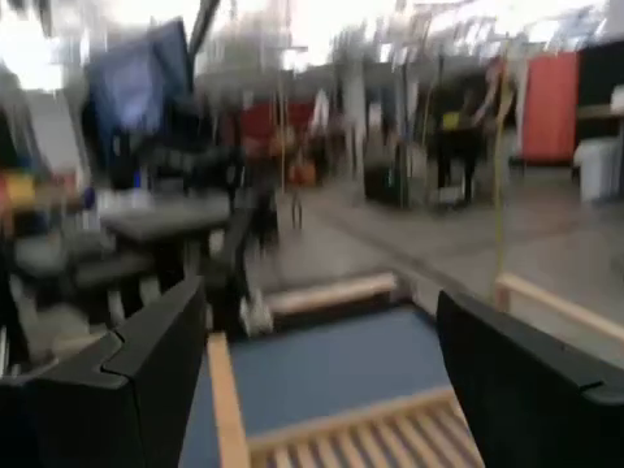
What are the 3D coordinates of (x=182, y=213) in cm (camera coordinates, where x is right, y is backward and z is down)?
(-38.7, -124.0, -6.0)

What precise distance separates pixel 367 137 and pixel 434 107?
896 millimetres

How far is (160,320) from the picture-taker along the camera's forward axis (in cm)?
7.6

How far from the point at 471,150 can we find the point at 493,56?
3.446 feet

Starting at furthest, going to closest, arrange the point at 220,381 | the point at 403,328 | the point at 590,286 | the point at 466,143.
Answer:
the point at 466,143
the point at 590,286
the point at 403,328
the point at 220,381

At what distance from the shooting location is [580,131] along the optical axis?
14.386 ft

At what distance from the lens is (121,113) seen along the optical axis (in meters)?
1.498

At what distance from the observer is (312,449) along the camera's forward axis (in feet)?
1.662

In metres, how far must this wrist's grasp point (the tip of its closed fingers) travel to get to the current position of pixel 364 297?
0.826

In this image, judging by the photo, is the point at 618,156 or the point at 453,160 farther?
the point at 453,160

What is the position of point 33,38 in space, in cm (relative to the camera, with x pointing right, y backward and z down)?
(-273.9, -397.8, -192.0)

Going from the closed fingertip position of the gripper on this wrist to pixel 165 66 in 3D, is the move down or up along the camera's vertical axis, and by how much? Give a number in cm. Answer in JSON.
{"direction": "up", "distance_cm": 51.6}

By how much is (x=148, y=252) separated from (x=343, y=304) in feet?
1.925

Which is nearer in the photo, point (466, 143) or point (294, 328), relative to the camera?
point (294, 328)

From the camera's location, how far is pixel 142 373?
6.0 centimetres

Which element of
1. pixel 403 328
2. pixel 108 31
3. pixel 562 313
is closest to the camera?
pixel 562 313

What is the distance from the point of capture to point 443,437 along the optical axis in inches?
20.18

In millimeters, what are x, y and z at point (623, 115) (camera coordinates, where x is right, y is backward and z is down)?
(2868, -3957, -1097)

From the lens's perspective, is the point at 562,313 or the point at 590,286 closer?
the point at 562,313

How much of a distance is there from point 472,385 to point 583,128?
204.05 inches

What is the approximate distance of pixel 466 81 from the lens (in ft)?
16.144

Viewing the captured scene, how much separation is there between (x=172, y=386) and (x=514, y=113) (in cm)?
548.1

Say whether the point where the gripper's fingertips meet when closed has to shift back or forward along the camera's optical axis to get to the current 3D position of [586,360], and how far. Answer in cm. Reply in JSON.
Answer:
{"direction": "back", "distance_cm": 3.5}

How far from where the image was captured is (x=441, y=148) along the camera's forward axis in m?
5.024

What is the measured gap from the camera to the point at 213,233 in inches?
46.92

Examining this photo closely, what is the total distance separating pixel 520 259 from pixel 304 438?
3.132 m

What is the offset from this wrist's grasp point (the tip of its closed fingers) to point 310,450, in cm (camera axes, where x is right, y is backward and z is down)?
(-0.9, -39.5, 24.3)
